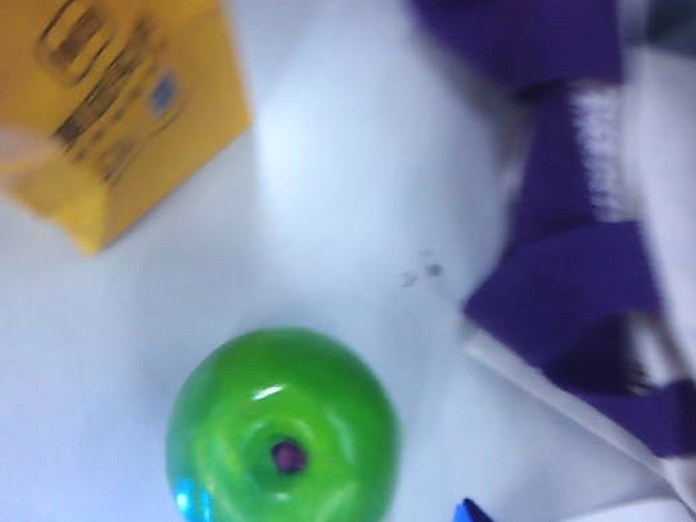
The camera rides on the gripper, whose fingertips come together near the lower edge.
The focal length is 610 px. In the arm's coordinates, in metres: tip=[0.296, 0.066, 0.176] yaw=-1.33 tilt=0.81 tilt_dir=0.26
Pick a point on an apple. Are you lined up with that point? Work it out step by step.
Apple: pixel (285, 452)
Where the gripper would land if it went straight down: (255, 473)
Offset right in the image ≈ 0.009 m
Offset up in the image ≈ 0.006 m
Image right, in the arm's axes = (cos(yaw), sin(yaw)) = (cos(-1.33), sin(-1.33)) = (0.238, -0.971)
Image up, in the arm's axes = (-sin(yaw), cos(yaw)) = (0.971, 0.238)
Move = offset right * image right + offset up * image up = 0.009 * (0.238, -0.971) + 0.006 * (0.971, 0.238) = (0.008, -0.007) m
Target = tip + move = (0.296, 0.066) + (0.008, -0.007) = (0.304, 0.059) m
Distance to move = sqrt(0.008^2 + (-0.007)^2) = 0.011 m
Lined up (within 0.02 m)? 0.011 < 0.02, so yes
